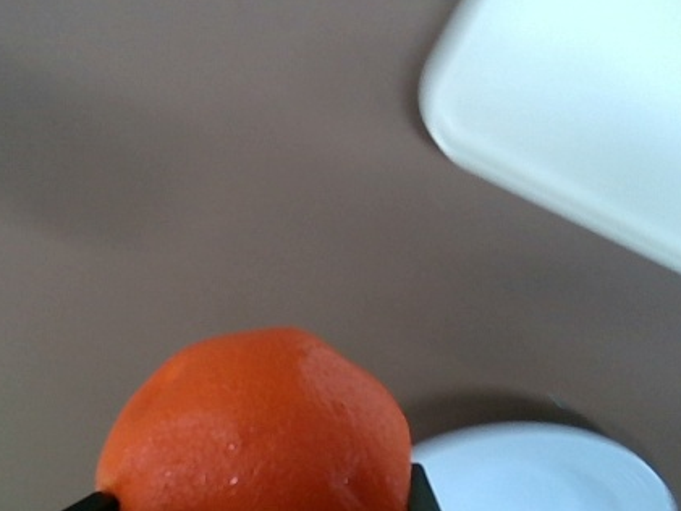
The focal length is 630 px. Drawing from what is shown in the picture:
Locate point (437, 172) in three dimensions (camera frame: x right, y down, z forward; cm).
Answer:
(5.0, -4.3, 33.3)

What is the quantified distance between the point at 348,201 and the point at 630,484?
25.6cm

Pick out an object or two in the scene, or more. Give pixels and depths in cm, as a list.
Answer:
- orange [254, 489]: 12.0 cm

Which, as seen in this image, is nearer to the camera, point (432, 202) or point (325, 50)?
point (325, 50)

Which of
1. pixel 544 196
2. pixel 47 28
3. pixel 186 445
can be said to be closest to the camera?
pixel 186 445

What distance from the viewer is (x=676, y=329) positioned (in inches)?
15.09

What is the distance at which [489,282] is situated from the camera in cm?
36.5

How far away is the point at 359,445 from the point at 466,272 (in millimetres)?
244

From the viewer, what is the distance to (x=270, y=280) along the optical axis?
14.14 inches

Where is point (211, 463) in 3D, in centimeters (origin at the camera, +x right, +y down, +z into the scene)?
(-2.6, 4.1, 12.2)

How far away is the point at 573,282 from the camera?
0.367 meters

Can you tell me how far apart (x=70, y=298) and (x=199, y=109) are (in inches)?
5.54

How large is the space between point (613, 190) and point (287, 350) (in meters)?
0.254

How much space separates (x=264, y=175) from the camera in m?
0.330

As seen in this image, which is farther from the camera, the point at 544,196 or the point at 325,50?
the point at 544,196

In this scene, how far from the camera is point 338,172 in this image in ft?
1.085

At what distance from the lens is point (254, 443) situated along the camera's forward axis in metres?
0.123

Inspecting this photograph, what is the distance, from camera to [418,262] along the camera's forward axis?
35.7 centimetres
